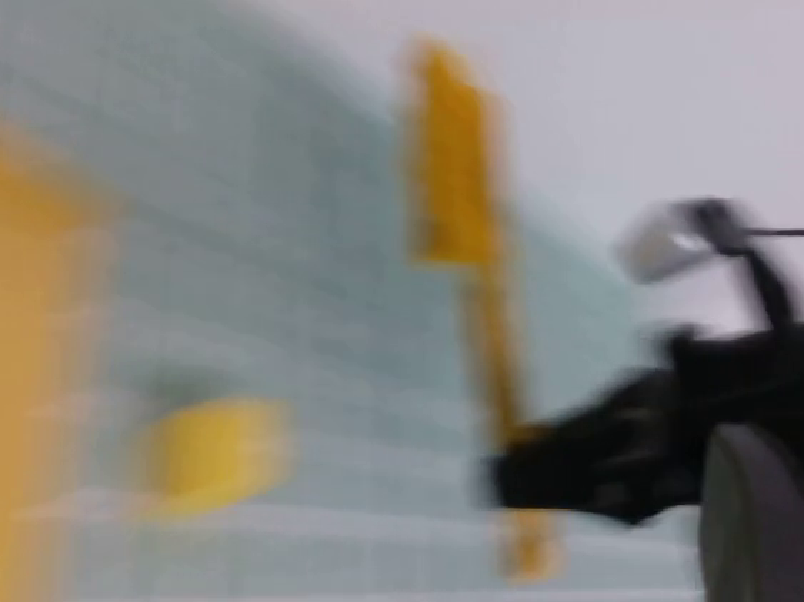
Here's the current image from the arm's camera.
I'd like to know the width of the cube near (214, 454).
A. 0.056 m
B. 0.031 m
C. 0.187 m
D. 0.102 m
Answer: A
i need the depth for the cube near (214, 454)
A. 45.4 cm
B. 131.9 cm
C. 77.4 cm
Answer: A
